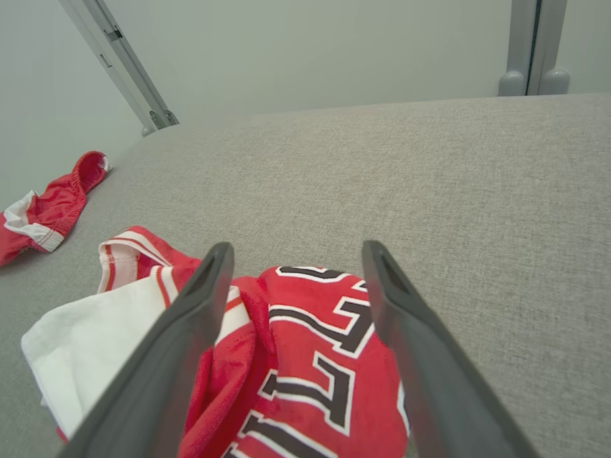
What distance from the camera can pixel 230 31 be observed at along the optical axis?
0.76 meters

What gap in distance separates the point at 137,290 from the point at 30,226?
0.903 ft

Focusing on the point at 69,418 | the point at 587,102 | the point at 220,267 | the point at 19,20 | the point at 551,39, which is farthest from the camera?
the point at 19,20

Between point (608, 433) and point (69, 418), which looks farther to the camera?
point (69, 418)

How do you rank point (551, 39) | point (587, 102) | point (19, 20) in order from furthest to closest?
point (19, 20) → point (551, 39) → point (587, 102)

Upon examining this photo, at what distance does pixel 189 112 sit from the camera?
3.337ft

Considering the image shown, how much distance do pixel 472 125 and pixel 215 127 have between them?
13.98 inches

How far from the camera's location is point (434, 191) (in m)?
0.24

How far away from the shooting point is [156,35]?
846mm

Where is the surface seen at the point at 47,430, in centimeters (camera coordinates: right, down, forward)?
(-18.3, 14.4, 21.7)

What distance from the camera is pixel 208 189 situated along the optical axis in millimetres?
344

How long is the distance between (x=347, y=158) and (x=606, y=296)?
20.5 cm

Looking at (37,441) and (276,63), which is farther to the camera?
(276,63)

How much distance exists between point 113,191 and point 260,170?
0.762ft

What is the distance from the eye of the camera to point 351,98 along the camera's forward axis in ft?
2.48

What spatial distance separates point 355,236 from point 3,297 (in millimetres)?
396

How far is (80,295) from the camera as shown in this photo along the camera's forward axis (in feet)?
0.96

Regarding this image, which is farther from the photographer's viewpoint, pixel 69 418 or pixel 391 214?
pixel 391 214

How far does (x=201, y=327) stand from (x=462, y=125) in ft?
0.98

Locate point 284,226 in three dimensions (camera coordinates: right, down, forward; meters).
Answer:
(-0.017, -0.002, 0.265)

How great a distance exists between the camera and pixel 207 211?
315 mm

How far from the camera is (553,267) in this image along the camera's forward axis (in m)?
0.18

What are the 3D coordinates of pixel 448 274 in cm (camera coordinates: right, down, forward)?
(8.3, 2.6, 19.5)
